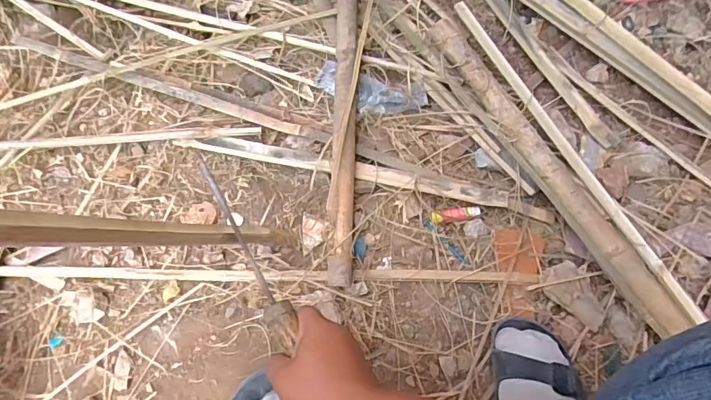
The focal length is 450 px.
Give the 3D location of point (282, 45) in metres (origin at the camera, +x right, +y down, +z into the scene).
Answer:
(-0.121, -0.257, 0.754)

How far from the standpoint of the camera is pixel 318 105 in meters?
0.747

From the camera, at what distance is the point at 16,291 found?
661 millimetres

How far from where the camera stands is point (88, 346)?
0.630 m

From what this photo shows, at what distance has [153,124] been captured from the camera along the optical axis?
729 millimetres

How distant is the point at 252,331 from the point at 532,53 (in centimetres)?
63.9

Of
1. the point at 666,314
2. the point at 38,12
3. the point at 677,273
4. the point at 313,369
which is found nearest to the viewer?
the point at 313,369

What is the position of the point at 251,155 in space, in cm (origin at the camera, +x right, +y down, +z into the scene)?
(-16.5, -7.1, 71.7)

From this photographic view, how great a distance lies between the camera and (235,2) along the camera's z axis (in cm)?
76.7

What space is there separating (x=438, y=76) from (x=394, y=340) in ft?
1.350

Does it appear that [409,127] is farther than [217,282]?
Yes

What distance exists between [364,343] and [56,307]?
1.461ft

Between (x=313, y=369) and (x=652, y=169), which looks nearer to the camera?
(x=313, y=369)

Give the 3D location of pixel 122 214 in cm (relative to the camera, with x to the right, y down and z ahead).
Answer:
(-35.7, 2.1, 69.0)

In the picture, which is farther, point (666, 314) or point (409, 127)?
point (409, 127)

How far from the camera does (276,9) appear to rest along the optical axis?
0.775 metres

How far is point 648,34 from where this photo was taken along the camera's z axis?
2.643 ft

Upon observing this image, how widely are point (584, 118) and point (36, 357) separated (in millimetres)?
888

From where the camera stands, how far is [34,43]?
733mm

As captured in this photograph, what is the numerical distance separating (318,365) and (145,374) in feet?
1.180

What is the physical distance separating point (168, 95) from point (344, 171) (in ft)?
1.092

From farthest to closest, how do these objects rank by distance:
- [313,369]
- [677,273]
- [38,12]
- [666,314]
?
[38,12] → [677,273] → [666,314] → [313,369]

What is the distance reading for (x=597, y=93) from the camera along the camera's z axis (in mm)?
742
